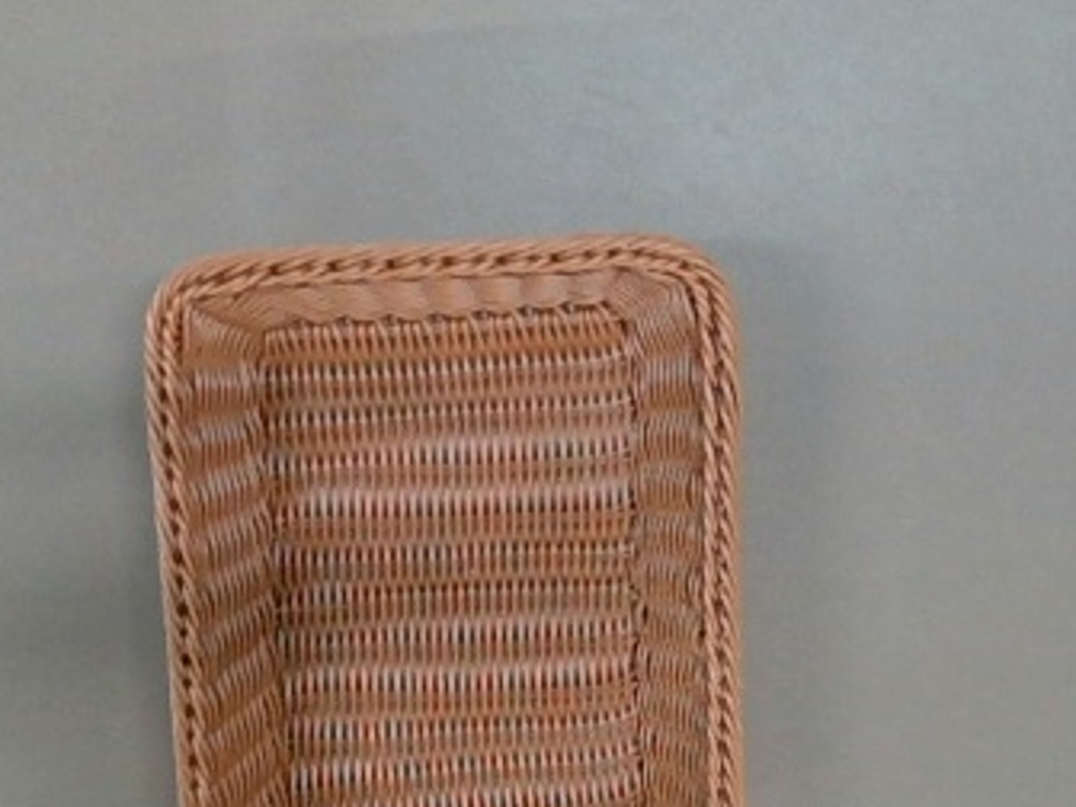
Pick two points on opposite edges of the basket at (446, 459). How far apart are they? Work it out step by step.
Real size ≈ 23.7 cm
Opposite edges: (171, 639), (734, 616)
Apparent size = √((734 − 171)² + (639 − 616)²) = 563 px
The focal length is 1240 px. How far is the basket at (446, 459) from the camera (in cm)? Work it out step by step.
Distance from the camera = focal length × real size ÷ apparent size = 1240 × 23.7 ÷ 563 = 52.2 cm
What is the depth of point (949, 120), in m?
0.556
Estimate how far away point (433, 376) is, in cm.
56.5
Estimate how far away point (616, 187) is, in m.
0.560
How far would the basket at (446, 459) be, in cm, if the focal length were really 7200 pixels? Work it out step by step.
Distance from the camera = focal length × real size ÷ apparent size = 7200 × 23.7 ÷ 563 = 303.1 cm
